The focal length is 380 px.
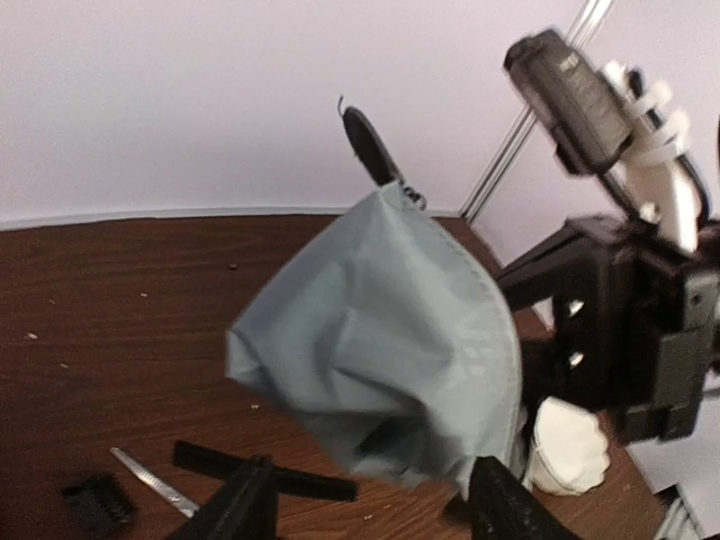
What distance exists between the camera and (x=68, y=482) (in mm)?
217

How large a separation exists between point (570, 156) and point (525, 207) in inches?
26.06

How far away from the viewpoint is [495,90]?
1.969 feet

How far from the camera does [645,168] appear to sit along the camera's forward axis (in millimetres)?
105

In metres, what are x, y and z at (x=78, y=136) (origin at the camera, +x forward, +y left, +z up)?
(0.347, 0.358, 0.178)

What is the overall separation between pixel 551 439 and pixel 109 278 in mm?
554

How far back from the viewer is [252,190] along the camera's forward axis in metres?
0.538

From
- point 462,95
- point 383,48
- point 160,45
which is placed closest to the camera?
point 160,45

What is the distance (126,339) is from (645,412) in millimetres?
415

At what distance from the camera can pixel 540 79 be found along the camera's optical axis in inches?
4.06

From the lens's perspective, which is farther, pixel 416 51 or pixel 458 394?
pixel 416 51

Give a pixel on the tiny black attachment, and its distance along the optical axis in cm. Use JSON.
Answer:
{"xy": [95, 500], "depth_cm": 21.5}

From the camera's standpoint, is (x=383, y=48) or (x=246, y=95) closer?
(x=246, y=95)

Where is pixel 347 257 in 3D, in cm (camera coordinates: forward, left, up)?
(9.7, 0.6, 0.6)

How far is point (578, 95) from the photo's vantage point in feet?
0.327

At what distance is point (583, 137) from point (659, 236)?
45mm

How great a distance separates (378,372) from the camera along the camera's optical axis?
91mm

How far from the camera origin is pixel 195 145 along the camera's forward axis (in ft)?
1.452
